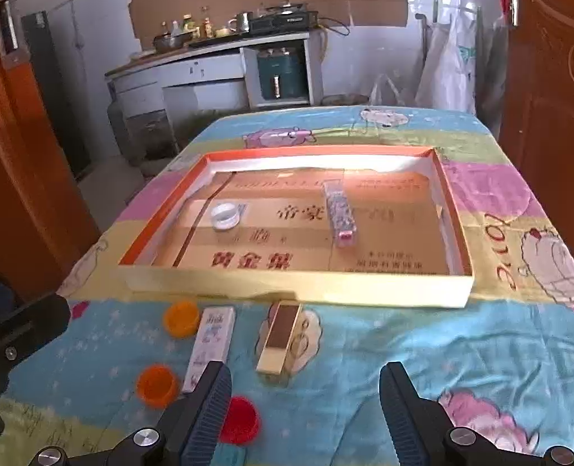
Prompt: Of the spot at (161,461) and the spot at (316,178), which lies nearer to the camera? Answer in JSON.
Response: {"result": "spot at (161,461)"}

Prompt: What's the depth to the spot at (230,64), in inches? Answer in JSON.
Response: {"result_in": 63.9}

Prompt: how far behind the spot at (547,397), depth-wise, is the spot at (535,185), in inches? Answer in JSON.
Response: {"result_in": 23.0}

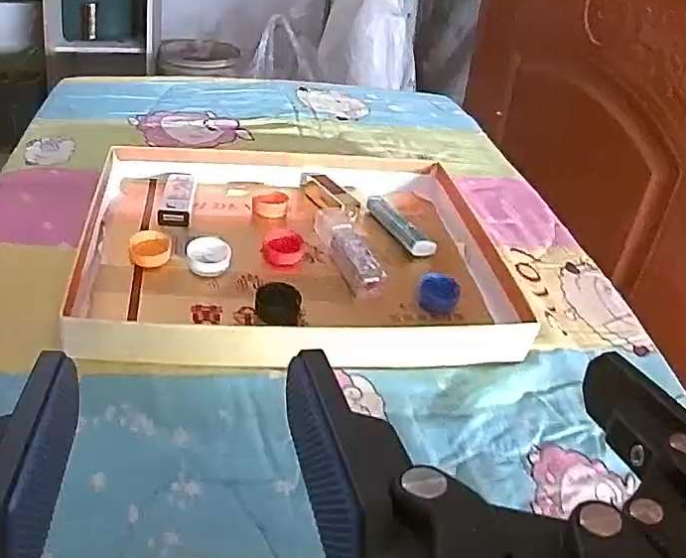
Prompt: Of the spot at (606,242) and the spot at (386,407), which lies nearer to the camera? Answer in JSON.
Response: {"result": "spot at (386,407)"}

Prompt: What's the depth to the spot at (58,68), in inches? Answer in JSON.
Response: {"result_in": 66.3}

